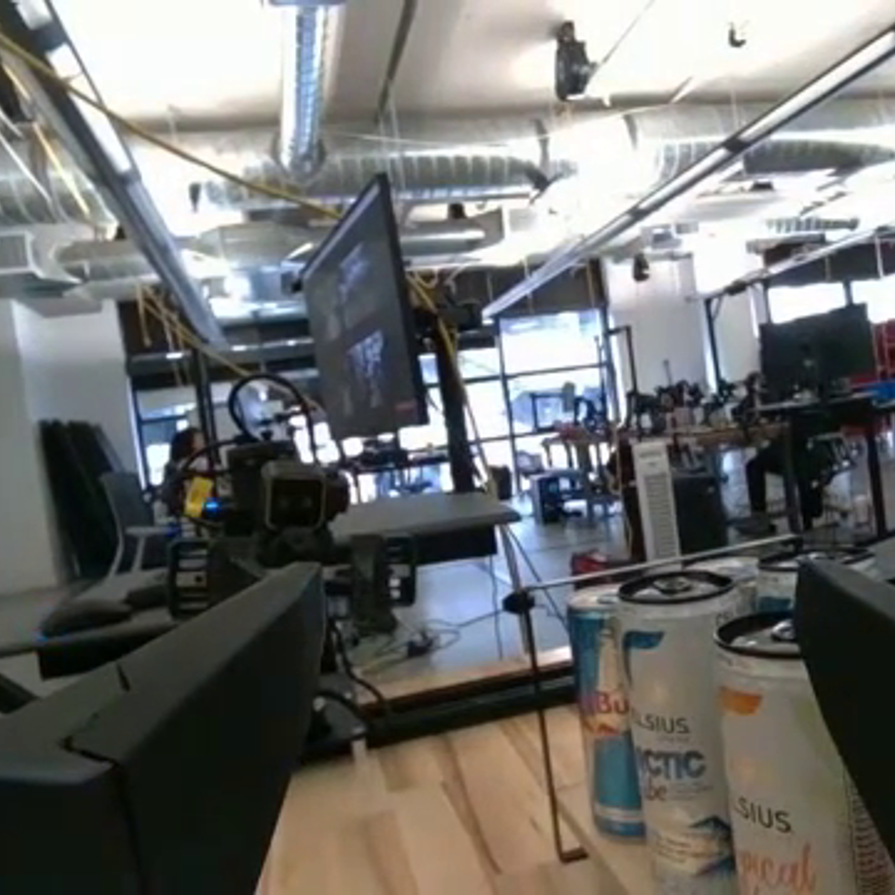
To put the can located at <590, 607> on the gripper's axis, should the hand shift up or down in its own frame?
Down.

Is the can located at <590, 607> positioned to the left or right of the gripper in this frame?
Right.

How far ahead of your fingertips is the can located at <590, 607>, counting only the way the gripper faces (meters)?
0.297 meters.

